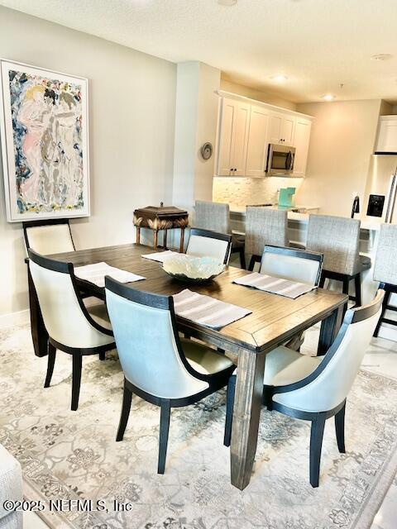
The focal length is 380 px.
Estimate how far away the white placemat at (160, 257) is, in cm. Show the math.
Edges: (145, 258), (179, 253)
Physical span ≈ 26.9 cm
Apparent span = √((179 − 145)² + (258 − 253)²) = 34 px
Distance = focal length × physical span / apparent span = 380 × 26.9 / 34 = 300.6 cm
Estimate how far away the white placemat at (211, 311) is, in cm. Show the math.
Edges: (172, 296), (241, 319)
Physical span ≈ 36.0 cm
Apparent span = √((241 − 172)² + (319 − 296)²) = 73 px
Distance = focal length × physical span / apparent span = 380 × 36.0 / 73 = 187.4 cm
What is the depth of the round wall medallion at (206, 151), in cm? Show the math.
Edges: (206, 142), (206, 160)
Physical span ≈ 22.4 cm
Apparent span = 160 − 142 = 18 px
Distance = focal length × physical span / apparent span = 380 × 22.4 / 18 = 472.9 cm
